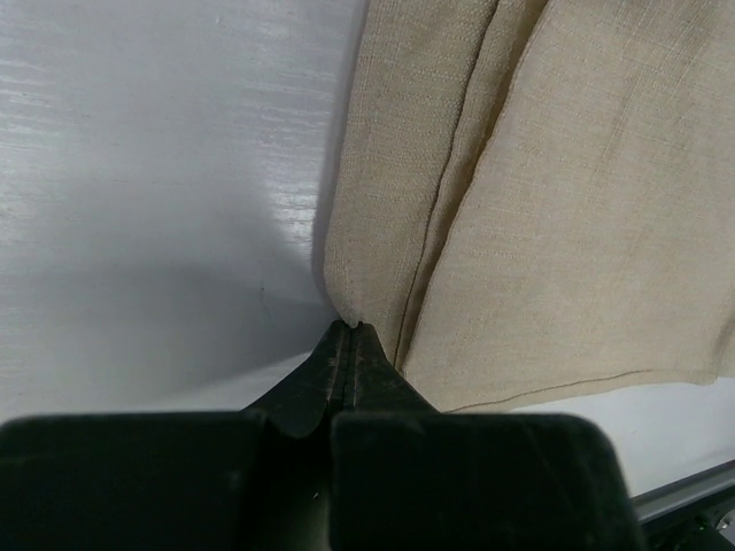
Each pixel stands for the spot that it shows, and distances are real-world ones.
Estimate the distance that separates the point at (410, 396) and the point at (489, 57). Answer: Straight line: 0.097 m.
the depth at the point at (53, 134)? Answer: Approximately 0.094 m.
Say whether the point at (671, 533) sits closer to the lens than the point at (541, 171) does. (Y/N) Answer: N
